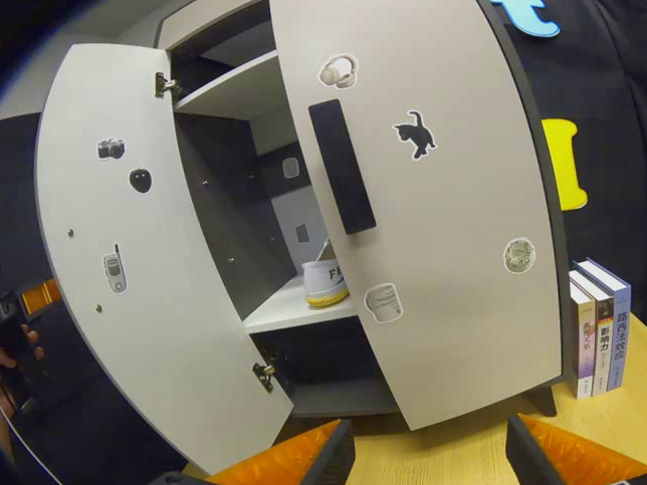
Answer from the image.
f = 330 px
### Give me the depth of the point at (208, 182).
About 0.55 meters.

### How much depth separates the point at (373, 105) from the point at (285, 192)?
About 0.41 meters.

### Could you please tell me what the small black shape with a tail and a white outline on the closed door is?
It is a sticker of a black cat.

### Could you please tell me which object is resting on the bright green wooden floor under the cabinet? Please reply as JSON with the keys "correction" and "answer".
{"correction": "The surface under the cabinet is not bright green; it is a yellowish wood color.", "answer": "The cabinet and some books stand on it."}

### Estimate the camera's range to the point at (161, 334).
About 0.35 meters.

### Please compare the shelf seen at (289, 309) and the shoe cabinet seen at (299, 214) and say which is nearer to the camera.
The shelf.

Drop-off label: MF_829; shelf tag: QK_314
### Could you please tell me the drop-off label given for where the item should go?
It is MF_829.

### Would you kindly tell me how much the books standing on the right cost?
I can't tell from the photo.

